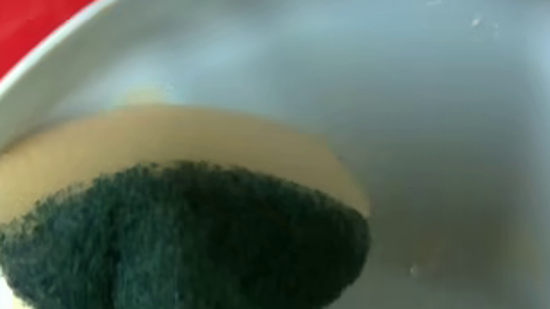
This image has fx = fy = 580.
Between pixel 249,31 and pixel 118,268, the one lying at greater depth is pixel 249,31.
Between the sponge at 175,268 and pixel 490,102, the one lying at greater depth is pixel 490,102.
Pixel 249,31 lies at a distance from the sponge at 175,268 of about 42 mm.
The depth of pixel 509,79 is 111 mm.
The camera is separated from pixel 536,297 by 123 mm.
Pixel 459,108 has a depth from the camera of 110 mm.
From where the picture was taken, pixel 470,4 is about 106 mm away.
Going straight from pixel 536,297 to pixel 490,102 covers 42 mm.
